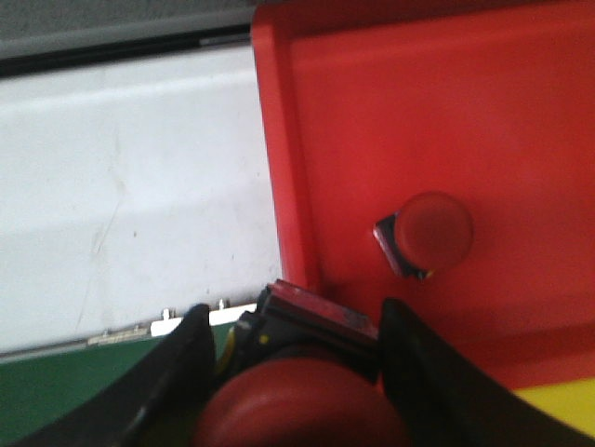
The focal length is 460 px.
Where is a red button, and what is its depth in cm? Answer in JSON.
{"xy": [432, 225], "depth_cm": 22.2}
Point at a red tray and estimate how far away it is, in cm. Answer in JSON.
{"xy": [469, 106], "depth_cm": 30.8}
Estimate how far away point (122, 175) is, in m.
0.308
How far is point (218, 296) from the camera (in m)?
0.295
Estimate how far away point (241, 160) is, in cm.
30.9
